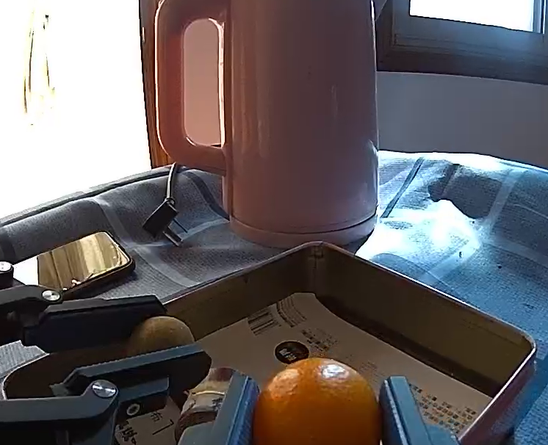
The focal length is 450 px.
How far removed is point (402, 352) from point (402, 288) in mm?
38

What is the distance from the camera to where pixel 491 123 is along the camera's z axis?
3.817 ft

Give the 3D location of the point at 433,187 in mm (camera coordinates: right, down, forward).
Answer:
(148, -35, 402)

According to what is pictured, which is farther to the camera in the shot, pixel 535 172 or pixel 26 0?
pixel 26 0

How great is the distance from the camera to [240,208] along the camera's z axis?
0.386 meters

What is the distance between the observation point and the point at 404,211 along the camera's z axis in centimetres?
40.3

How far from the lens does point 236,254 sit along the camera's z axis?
0.355 metres

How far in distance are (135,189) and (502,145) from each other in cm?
112.3

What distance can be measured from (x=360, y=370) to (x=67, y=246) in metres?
0.270

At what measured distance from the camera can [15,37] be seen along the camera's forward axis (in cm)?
92.8

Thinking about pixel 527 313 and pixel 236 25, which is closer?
pixel 527 313

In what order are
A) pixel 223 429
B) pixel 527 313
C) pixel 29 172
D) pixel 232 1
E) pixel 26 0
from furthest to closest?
pixel 29 172, pixel 26 0, pixel 232 1, pixel 527 313, pixel 223 429

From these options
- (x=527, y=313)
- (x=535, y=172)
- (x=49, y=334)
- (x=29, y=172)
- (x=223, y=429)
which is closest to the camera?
(x=223, y=429)

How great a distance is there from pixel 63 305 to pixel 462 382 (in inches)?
7.50

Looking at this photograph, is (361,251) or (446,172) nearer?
(361,251)

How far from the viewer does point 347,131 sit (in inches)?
13.77

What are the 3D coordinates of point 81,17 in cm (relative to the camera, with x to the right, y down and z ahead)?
(-46.8, -49.9, 93.7)

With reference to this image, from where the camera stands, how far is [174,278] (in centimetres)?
32.2

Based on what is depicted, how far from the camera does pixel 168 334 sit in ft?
0.521

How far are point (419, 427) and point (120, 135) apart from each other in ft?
3.616

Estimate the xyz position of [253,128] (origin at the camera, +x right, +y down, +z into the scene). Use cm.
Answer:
(-1.7, -7.5, 35.5)

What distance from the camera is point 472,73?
109.9 cm

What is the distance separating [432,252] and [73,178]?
100.7 cm
